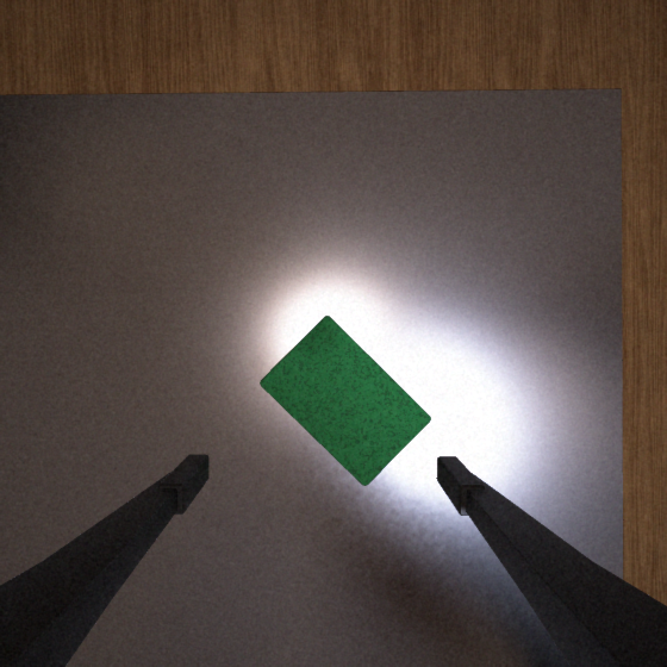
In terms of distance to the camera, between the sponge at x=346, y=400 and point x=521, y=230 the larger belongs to point x=521, y=230.
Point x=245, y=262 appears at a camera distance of 0.278 m.
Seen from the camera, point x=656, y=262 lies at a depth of 1.007 m.
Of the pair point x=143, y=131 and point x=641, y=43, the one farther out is point x=641, y=43.
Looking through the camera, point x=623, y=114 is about 0.997 m away.
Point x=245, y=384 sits 0.280 m from the camera.
